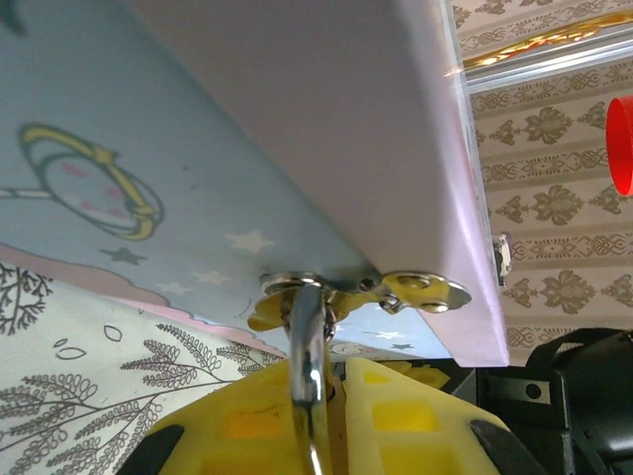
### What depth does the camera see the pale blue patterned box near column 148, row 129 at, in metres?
That's 0.041 metres.

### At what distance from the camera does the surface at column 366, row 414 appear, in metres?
Roughly 0.066 metres from the viewpoint.

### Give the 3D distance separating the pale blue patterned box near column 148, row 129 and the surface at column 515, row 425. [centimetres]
Straight line: 18.1 centimetres.

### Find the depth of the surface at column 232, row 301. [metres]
Roughly 0.089 metres.

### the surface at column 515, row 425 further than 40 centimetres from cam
No

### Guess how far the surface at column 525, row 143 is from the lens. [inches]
Its depth is about 26.2 inches.

